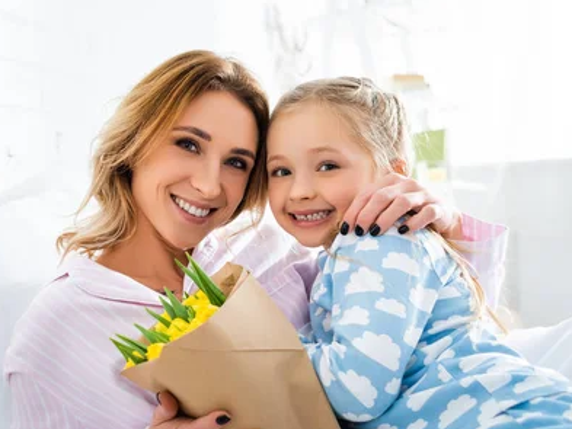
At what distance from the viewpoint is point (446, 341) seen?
1088 millimetres

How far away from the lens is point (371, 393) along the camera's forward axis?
0.98m

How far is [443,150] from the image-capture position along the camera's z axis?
9.08ft

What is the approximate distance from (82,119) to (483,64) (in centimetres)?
138

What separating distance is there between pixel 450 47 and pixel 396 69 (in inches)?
15.3

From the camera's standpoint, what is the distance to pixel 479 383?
101 cm

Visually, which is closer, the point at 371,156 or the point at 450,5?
the point at 371,156

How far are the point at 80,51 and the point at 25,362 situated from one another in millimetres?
1041

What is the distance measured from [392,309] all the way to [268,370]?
0.60 ft

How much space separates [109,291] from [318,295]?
335 millimetres

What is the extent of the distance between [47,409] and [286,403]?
43 centimetres

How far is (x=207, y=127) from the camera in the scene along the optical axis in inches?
52.6

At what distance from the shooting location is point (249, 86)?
4.62ft

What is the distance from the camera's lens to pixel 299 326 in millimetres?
1294

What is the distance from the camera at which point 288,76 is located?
2.86m

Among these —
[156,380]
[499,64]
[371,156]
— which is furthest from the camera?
[499,64]

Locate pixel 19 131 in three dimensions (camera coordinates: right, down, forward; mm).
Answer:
(-609, -190, 1751)

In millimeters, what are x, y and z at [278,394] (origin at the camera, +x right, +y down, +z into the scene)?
(-9, 219, 943)

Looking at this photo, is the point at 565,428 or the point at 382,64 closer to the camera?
the point at 565,428

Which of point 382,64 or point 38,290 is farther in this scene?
point 382,64

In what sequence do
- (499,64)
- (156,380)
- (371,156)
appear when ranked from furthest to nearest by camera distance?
1. (499,64)
2. (371,156)
3. (156,380)

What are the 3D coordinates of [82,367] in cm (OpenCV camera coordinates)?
(-31, 23, 116)

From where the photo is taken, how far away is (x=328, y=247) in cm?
125
